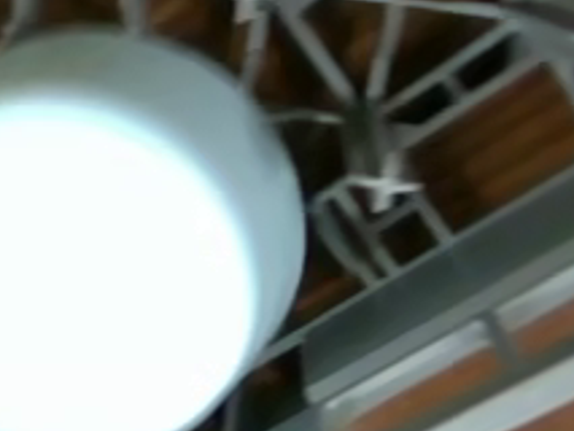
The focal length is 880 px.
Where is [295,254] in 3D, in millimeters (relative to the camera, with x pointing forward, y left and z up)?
(253, -1, -11)

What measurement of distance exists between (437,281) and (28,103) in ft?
0.441

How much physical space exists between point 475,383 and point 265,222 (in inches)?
2.70

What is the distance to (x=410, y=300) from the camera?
273mm

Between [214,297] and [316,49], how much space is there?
9.4 centimetres

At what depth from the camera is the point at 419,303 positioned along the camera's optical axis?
0.269 meters

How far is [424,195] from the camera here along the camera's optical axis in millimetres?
290

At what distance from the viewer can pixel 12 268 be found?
209mm

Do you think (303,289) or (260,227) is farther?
(303,289)

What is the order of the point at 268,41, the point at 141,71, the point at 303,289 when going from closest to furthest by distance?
the point at 141,71 < the point at 268,41 < the point at 303,289

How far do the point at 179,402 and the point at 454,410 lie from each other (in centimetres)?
6.6

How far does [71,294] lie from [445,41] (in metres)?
0.137

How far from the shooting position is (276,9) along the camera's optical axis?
0.888 ft

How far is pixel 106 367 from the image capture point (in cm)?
21.6

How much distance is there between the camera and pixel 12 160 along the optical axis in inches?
7.97

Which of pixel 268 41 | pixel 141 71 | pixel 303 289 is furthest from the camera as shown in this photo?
pixel 303 289

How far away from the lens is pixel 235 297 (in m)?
0.216

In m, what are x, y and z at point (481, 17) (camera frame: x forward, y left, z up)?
(0.273, -0.054, 0.057)

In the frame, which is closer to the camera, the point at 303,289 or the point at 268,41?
the point at 268,41

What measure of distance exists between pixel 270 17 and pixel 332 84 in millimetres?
28

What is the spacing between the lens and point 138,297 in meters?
0.212

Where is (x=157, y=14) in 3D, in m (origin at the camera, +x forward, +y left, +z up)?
(0.272, 0.041, 0.063)
